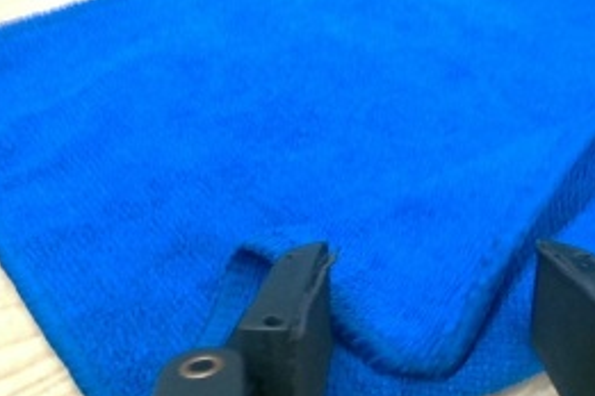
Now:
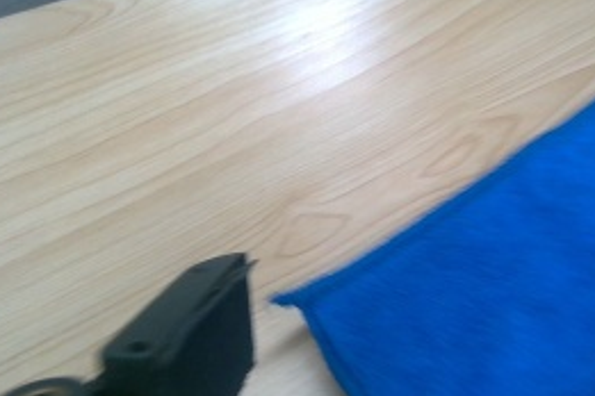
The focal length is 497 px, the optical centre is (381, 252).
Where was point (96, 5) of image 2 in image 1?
out of view
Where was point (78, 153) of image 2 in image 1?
out of view
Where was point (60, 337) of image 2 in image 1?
out of view
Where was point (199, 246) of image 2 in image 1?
out of view
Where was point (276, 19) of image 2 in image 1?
out of view
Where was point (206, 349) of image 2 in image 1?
on the gripper
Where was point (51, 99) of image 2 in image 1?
out of view
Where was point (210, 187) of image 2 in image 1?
out of view
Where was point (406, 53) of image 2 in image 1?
out of view
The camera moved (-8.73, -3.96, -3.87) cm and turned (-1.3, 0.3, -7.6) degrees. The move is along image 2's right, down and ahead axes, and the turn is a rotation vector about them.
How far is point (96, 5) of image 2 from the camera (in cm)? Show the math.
Match in image 1: out of view, so can't triangulate
Depth ~ 24.5 cm
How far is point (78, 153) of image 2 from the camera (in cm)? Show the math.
Match in image 1: out of view, so can't triangulate
Depth ~ 19.7 cm
